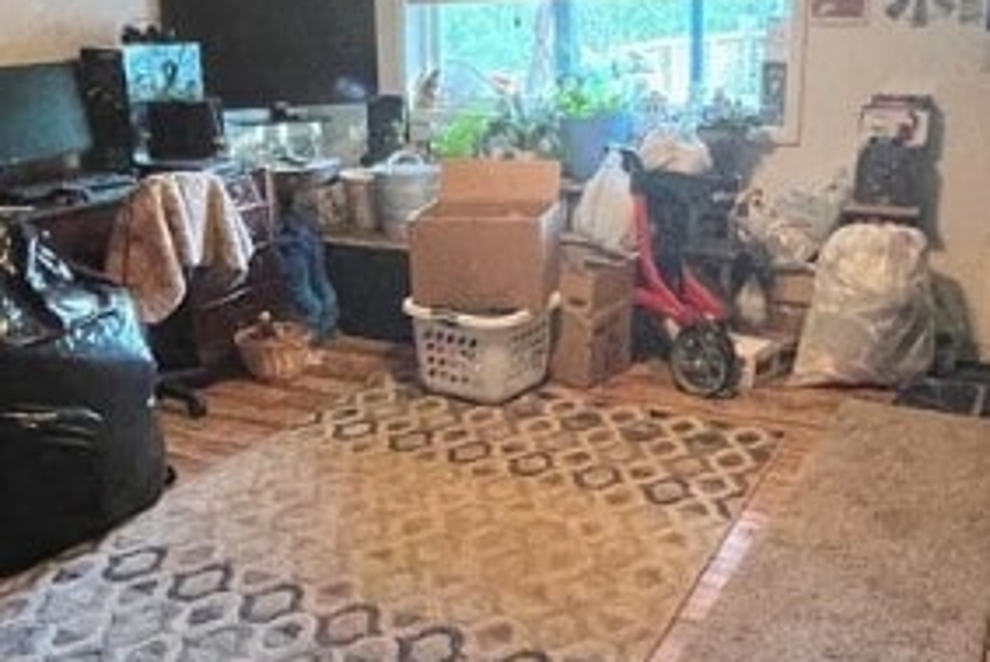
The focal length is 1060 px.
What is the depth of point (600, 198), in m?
3.963
